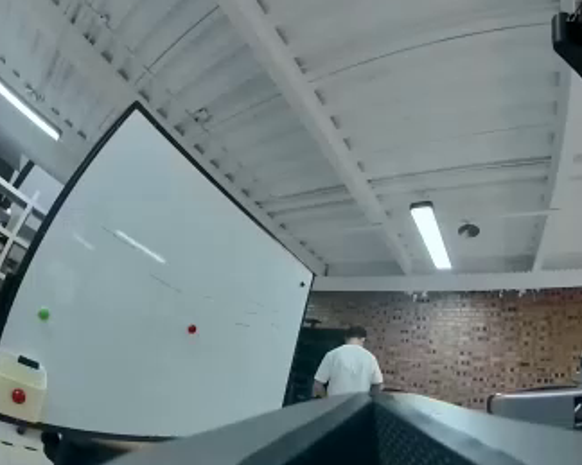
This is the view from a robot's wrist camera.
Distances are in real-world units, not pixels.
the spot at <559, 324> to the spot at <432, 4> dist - 4.14 metres
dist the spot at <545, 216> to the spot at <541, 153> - 0.90 metres
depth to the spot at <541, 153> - 1.82 metres
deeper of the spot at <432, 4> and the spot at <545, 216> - the spot at <545, 216>
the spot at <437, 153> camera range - 2.36 metres
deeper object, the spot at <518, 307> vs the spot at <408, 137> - the spot at <518, 307>
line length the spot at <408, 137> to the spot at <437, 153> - 0.35 metres
